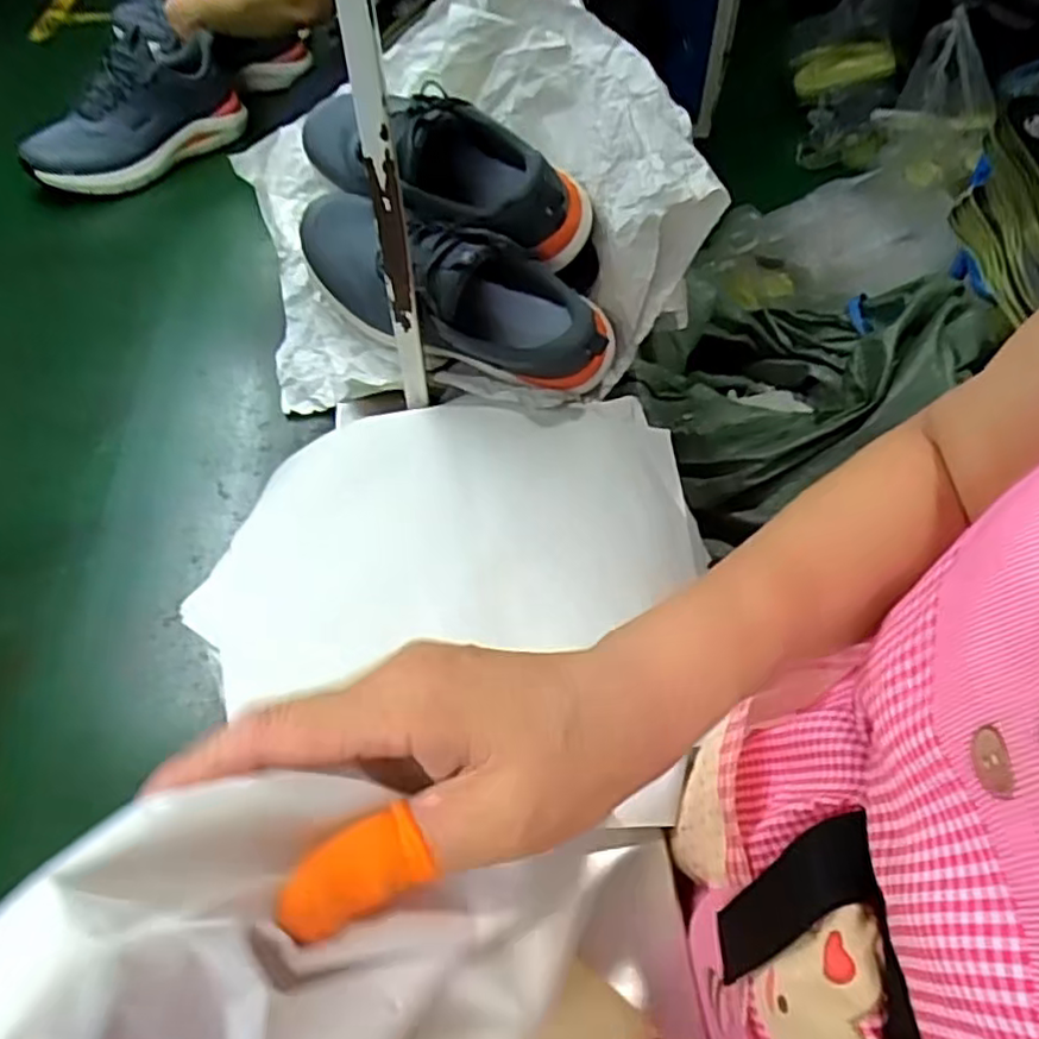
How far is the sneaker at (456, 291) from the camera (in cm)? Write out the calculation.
Opposite edges: (301, 245), (615, 343)
Real size parallel to the image plane ≈ 31.6 cm
Size in pixels = √((615 − 301)² + (343 − 245)²) = 329 px
Focal length ≈ 770 px
Distance from the camera = focal length × real size / size in pixels = 770 × 31.6 / 329 = 74.0 cm
